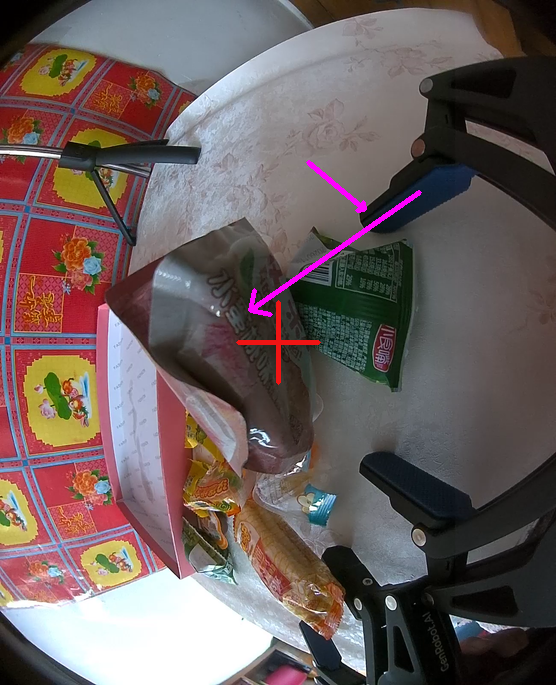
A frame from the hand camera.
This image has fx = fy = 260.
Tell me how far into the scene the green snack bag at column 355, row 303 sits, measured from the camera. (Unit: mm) 88 mm
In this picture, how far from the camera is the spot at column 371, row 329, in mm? 88 mm
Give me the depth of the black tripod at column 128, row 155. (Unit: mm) 177 mm
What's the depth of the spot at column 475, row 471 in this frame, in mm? 81 mm
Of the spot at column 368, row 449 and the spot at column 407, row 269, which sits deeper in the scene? The spot at column 368, row 449
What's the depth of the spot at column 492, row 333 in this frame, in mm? 82 mm
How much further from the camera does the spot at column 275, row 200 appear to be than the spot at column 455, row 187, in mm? 83 mm
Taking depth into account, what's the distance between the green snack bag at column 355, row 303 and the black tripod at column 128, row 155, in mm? 264 mm
